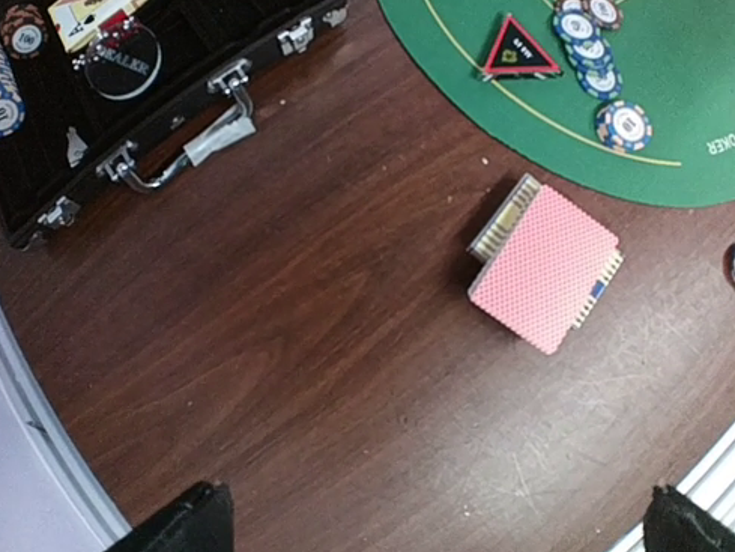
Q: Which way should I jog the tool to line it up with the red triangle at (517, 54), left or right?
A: Right.
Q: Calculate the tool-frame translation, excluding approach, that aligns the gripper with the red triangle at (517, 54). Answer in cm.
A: 6 centimetres right, 8 centimetres up.
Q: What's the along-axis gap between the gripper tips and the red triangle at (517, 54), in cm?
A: Approx. 33 centimetres.
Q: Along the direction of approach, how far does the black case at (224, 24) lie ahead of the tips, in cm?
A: Approx. 30 centimetres.
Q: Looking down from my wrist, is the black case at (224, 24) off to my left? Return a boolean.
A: True
